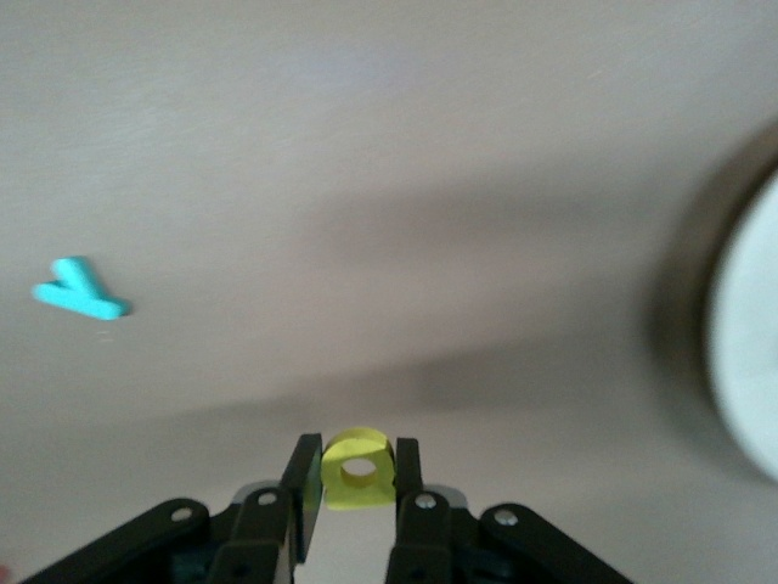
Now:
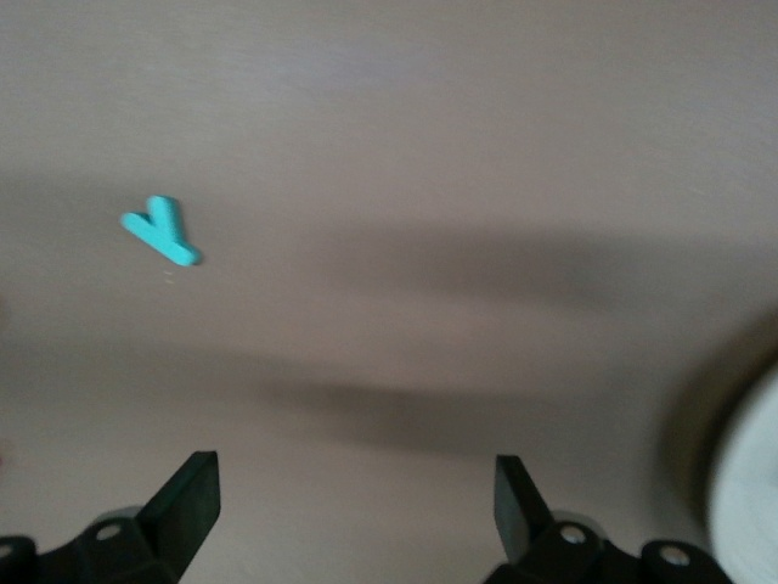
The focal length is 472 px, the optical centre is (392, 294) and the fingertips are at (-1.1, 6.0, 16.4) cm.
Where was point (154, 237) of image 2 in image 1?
[74, 301]
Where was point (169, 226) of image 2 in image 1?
[85, 285]
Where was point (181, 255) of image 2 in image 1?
[109, 310]
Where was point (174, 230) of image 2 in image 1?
[92, 287]
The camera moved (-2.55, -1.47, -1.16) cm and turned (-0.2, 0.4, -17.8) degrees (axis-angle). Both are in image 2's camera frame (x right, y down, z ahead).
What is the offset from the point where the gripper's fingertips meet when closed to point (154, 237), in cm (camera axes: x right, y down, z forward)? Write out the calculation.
Match in image 1: (74, 301)
Lens distortion: small
Corrected for the turn = (74, 301) rotated by (0.2, -0.4, 17.8) degrees = (83, 201)
Parallax in x = 83 - 154 = -71 px
Pixels from centre = 83 - 392 = -309 px
Depth = (focal length * move right - pixels from centre * move ahead) / parallax = (472 * (-2.55) - (-309) * (-1.16)) / (-71) = (-1203.6 - 358.44) / (-71) = -1562.04 / (-71) = 22.0 cm
Right of the camera = (x - centre x) * depth / focal length = (154 - 392) * 22.0 / 472 = -11.1 cm
Down from the camera = (y - centre y) * depth / focal length = (237 - 294) * 22.0 / 472 = -2.7 cm
From the fingertips = (right, down, depth) - fingertips = (-11.1, -2.7, 22.0) - (-1.1, 6.0, 16.4) = (-10.0, -8.7, 5.6) cm
Would closing now pinch that exact spot? no
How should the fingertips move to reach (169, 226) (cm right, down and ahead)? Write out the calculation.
Match in image 1: (85, 285)
Lens distortion: small
Corrected for the turn = (85, 285) rotated by (0.2, -0.4, 17.8) degrees = (98, 189)
Parallax in x = 98 - 169 = -71 px
Pixels from centre = 98 - 392 = -294 px
Depth = (focal length * move right - pixels from centre * move ahead) / parallax = (472 * (-2.55) - (-294) * (-1.16)) / (-71) = (-1203.6 - 341.04) / (-71) = -1544.64 / (-71) = 21.8 cm
Right of the camera = (x - centre x) * depth / focal length = (169 - 392) * 21.8 / 472 = -10.3 cm
Down from the camera = (y - centre y) * depth / focal length = (226 - 294) * 21.8 / 472 = -3.1 cm
From the fingertips = (right, down, depth) - fingertips = (-10.3, -3.1, 21.8) - (-1.1, 6.0, 16.4) = (-9.2, -9.1, 5.4) cm
Would closing now pinch that exact spot? no
